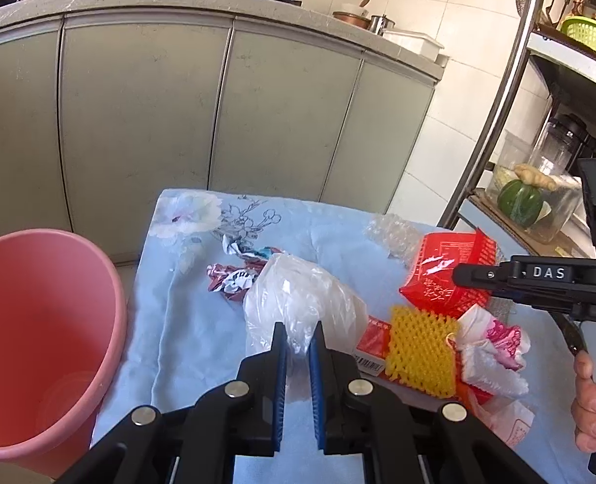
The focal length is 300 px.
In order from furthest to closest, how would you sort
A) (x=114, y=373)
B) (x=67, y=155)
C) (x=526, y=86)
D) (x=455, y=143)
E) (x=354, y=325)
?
(x=455, y=143)
(x=526, y=86)
(x=67, y=155)
(x=114, y=373)
(x=354, y=325)

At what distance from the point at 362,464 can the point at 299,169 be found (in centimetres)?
85.0

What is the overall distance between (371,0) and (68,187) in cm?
147.1

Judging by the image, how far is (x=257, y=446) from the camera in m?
0.06

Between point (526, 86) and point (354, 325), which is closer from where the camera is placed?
point (354, 325)

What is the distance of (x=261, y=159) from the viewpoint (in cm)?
83.3

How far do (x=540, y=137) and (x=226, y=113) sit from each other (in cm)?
85.4

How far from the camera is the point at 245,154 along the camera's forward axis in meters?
0.80

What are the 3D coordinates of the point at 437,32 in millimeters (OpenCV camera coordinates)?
(532, -814, 872)

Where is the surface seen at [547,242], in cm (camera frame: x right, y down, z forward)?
(50.6, -0.5, 46.1)

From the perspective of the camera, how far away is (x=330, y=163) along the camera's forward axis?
0.96 m

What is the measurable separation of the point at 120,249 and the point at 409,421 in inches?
35.21

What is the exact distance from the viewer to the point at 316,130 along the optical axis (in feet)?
2.80

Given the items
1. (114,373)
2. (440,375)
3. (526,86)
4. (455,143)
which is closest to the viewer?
(114,373)

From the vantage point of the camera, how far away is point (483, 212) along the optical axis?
0.52 meters

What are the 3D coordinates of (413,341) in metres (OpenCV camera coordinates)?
(0.084, 0.071, 0.200)

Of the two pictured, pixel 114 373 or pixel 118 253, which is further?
pixel 118 253

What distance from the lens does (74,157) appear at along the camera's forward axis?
1.821ft

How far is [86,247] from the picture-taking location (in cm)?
22.5

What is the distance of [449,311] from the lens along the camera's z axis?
0.23m

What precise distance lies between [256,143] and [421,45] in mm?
652

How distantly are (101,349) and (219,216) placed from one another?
0.22 m

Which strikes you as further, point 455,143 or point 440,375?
point 455,143
